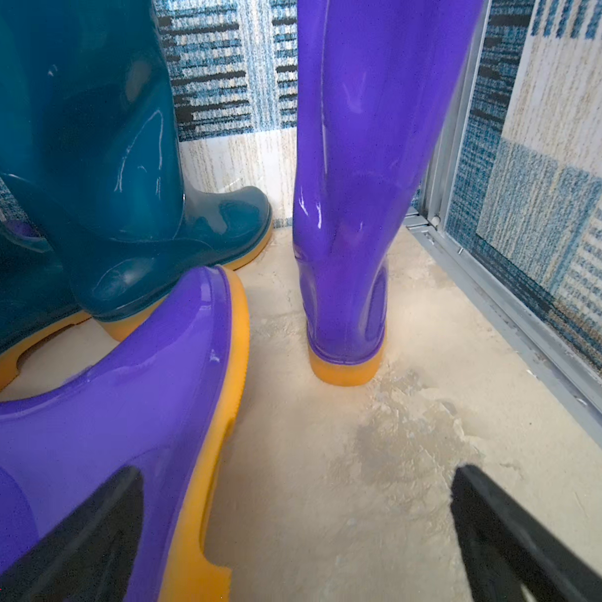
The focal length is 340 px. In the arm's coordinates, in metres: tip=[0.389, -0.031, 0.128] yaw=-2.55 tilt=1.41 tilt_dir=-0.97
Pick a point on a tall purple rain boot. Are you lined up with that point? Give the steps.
Tall purple rain boot: at (382, 53)
Spot straight below the gripper: below the image
Offset right in the image ≈ 0.040 m
Offset up in the image ≈ 0.114 m
Image right, in the arm's axes = (cos(yaw), sin(yaw)) = (cos(-2.55), sin(-2.55)) = (-0.830, -0.558)
Image up, in the arm's axes = (-sin(yaw), cos(yaw)) = (0.558, -0.830)
Move = offset right × image right + offset up × image up = 0.040 × (-0.830, -0.558) + 0.114 × (0.558, -0.830) = (0.030, -0.117) m
Target = tip + move = (0.389, -0.031) + (0.030, -0.117) = (0.419, -0.148) m
Length of the move = √(0.030² + (-0.117)²) = 0.121 m
Lined up (within 0.02 m)? 0.121 ≥ 0.02, so no
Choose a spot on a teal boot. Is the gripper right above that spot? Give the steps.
Teal boot: at (50, 71)
Spot straight below the gripper: below the image
Offset right in the image ≈ -0.139 m
Offset up in the image ≈ 0.185 m
Image right, in the arm's axes = (cos(yaw), sin(yaw)) = (cos(-2.55), sin(-2.55)) = (-0.830, -0.558)
Image up, in the arm's axes = (-sin(yaw), cos(yaw)) = (0.558, -0.830)
Move = offset right × image right + offset up × image up = -0.139 × (-0.830, -0.558) + 0.185 × (0.558, -0.830) = (0.219, -0.076) m
Target = tip + move = (0.389, -0.031) + (0.219, -0.076) = (0.608, -0.107) m
Length of the move = √(0.219² + (-0.076)²) = 0.232 m
Lined up (within 0.02 m)? 0.232 ≥ 0.02, so no
